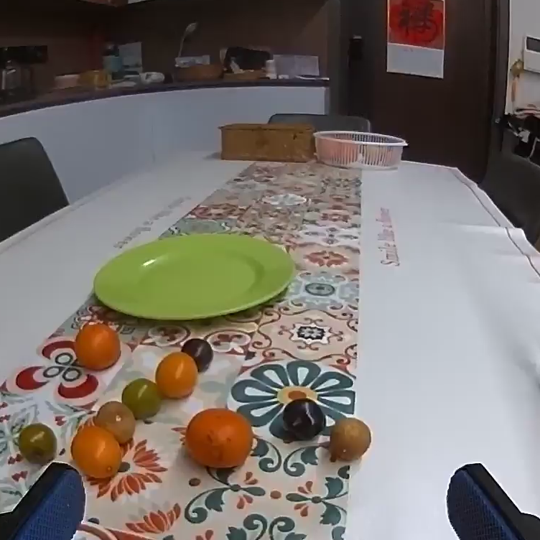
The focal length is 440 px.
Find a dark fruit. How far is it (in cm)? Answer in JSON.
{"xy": [301, 417], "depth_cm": 27.4}
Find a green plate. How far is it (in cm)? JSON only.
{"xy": [178, 278], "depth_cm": 48.3}
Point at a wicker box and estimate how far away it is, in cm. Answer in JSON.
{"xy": [242, 142], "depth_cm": 114.3}
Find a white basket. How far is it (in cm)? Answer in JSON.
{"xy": [337, 149], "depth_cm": 108.0}
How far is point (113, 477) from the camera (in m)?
0.253
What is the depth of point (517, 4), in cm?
156.4
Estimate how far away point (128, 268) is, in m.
0.489
